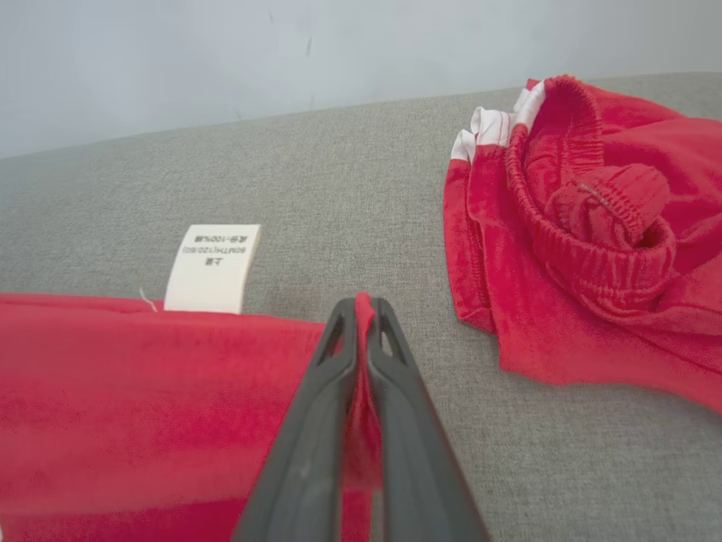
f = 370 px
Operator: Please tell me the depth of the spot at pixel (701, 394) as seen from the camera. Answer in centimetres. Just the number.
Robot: 11.0
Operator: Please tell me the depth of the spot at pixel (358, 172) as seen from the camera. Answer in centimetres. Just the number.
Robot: 23.4
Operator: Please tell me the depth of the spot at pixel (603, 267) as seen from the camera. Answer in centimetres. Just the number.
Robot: 11.7
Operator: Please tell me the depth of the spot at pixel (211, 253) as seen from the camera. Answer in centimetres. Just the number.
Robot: 12.3
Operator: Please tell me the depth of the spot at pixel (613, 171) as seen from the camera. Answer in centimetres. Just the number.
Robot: 11.4
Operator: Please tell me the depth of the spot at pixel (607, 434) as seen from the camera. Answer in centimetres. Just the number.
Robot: 12.5
